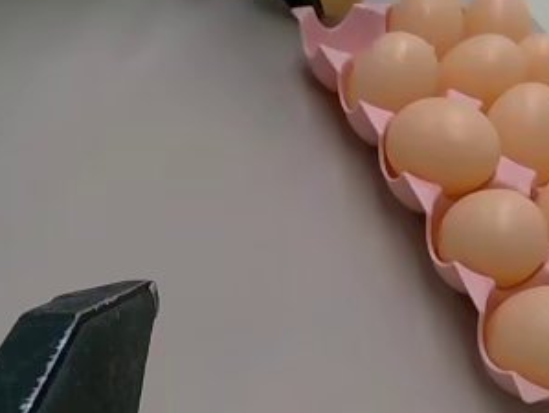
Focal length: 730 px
closer one? pixel <454, 206> / pixel <138, 52>
A) pixel <454, 206>
B) pixel <138, 52>
A) pixel <454, 206>
Answer this for the image: pixel <335, 24> closer to the camera than pixel <142, 199>?
A) Yes
B) No
B) No
What depth would a depth sensor at the camera report for pixel <340, 257>?
A) 498 mm
B) 299 mm
B) 299 mm
